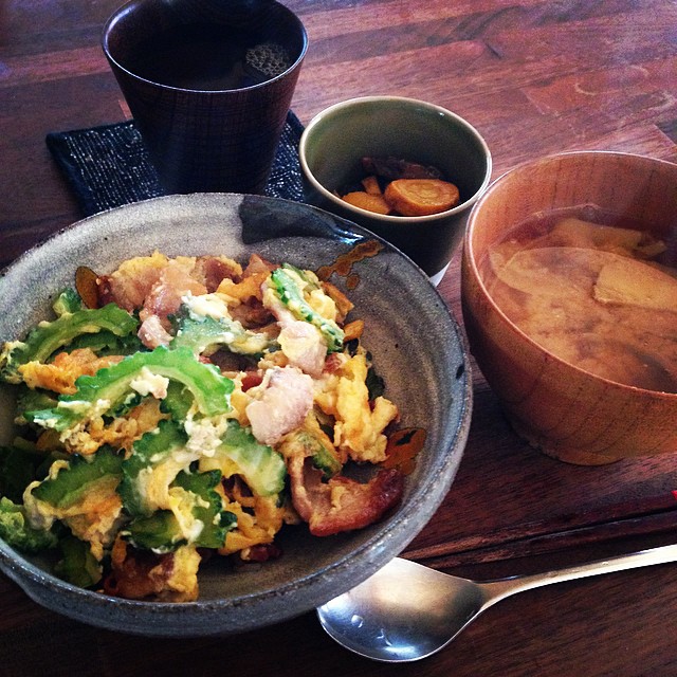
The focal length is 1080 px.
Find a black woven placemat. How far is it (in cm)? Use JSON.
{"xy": [132, 170], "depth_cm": 50.1}
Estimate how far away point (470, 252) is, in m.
0.390
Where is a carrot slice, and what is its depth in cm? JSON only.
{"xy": [421, 196], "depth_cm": 44.7}
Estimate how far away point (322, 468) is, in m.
0.378
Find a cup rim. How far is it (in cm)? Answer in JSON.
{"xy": [385, 216], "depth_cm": 42.1}
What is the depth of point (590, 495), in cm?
40.3
